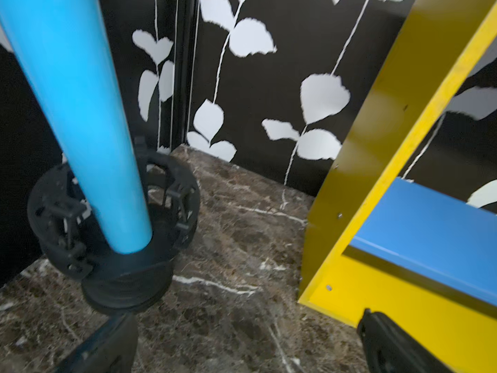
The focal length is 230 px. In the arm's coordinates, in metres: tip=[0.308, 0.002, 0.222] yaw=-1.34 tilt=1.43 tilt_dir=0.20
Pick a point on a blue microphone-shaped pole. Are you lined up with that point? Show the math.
Blue microphone-shaped pole: pixel (83, 114)
Where the gripper would land if it went straight down: below the picture
Error right in the picture: about -0.089 m
Error up in the picture: about 0.059 m
Picture right, in the arm's axes = (cos(yaw), sin(yaw)) = (cos(-1.34), sin(-1.34)) = (0.229, -0.973)
Picture up, in the arm's axes = (-sin(yaw), cos(yaw)) = (0.973, 0.229)
Move = error right * picture right + error up * picture up = -0.089 * (0.229, -0.973) + 0.059 * (0.973, 0.229) = (0.037, 0.100) m
Target = tip + move = (0.308, 0.002) + (0.037, 0.100) = (0.345, 0.102) m
Length of the move = sqrt(0.037^2 + 0.100^2) = 0.107 m
Lined up (within 0.02 m)? 0.107 >= 0.02, so no
